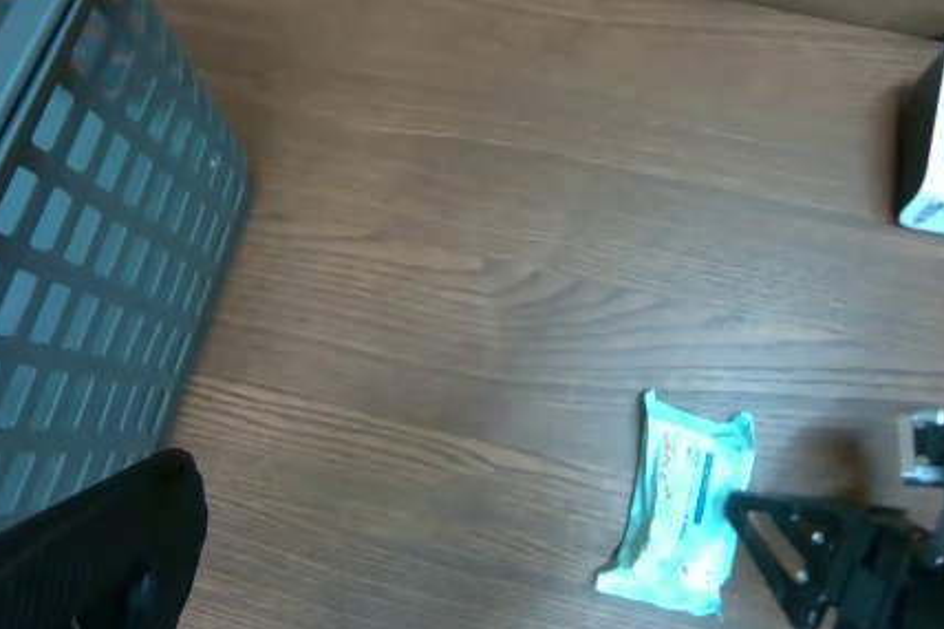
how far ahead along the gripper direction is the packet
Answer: 22.8 centimeters.
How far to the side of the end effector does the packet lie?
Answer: 6.1 centimeters right.
